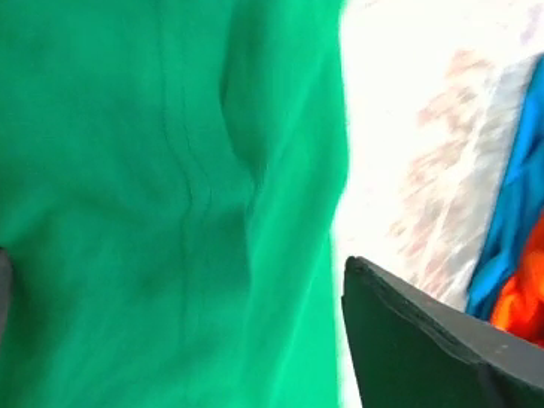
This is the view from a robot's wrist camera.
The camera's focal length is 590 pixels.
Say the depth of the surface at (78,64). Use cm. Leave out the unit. 14.5
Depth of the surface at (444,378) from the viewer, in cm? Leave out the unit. 9.2
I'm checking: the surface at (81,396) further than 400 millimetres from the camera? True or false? false
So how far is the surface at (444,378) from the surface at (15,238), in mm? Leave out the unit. 105
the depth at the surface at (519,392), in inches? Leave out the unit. 2.9
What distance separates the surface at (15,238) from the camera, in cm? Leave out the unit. 14.1
